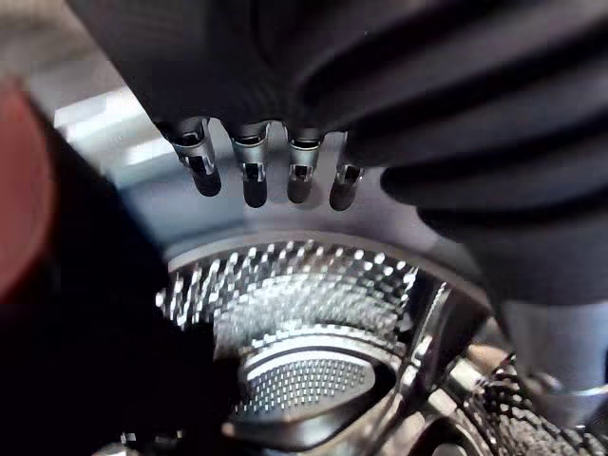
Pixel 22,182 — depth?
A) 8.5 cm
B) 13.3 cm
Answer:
B)
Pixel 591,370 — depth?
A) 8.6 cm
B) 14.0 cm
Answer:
A)
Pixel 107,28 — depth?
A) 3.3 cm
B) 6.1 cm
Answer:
B)
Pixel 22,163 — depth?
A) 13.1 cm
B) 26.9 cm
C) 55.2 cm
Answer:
A)
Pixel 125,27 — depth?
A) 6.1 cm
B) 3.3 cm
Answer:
A)
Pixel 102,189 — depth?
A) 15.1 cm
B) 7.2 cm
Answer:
A)
